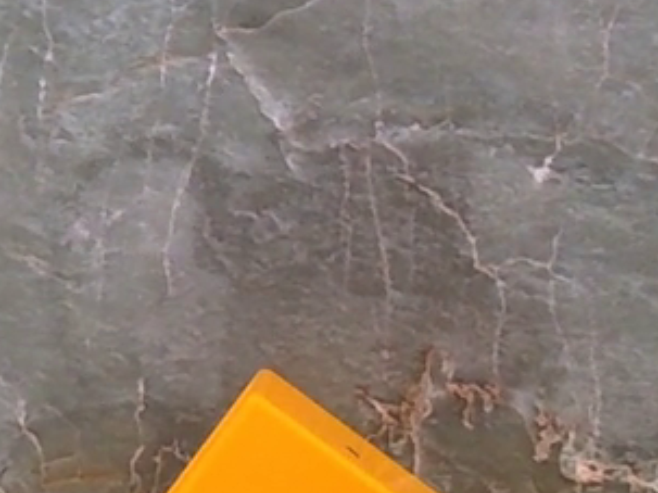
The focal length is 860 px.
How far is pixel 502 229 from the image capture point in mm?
91

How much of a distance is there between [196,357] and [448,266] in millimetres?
29

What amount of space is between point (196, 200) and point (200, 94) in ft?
0.036

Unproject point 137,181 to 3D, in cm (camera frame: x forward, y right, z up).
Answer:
(9.1, -2.0, 0.7)

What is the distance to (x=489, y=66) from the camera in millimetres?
91

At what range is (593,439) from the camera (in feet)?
0.300

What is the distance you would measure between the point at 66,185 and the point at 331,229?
0.029 m

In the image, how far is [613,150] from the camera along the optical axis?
0.091 meters

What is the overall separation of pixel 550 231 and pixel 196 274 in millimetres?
38

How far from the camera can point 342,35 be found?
0.090 meters

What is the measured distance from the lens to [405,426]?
91mm

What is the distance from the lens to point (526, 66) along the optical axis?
0.091 meters

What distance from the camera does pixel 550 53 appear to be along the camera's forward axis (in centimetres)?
9.1

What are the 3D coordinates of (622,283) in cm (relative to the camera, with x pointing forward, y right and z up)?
(9.1, 3.1, -0.4)

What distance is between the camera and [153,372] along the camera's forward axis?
0.299 feet

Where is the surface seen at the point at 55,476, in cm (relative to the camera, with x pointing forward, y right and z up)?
(9.1, -3.0, -2.5)

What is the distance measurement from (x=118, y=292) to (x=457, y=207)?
37 millimetres
